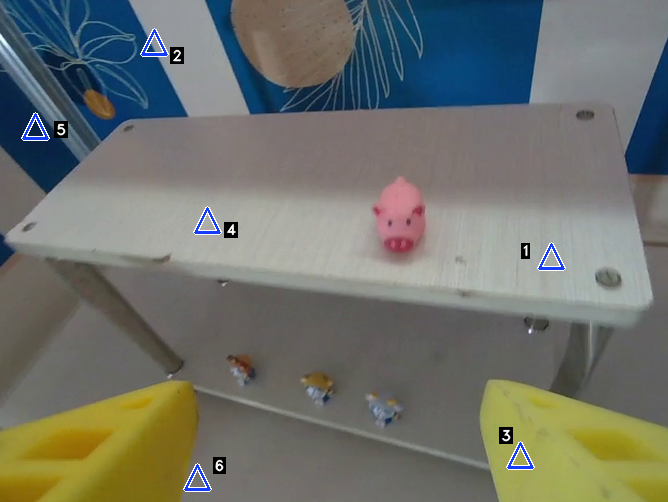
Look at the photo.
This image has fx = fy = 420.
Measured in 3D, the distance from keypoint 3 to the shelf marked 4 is 297mm.
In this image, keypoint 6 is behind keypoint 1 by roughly 302mm.
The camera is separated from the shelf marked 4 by 334mm.
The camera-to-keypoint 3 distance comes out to 76mm.
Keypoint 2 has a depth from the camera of 632mm.
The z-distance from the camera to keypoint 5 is 765mm.
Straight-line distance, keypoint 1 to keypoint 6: 520mm.
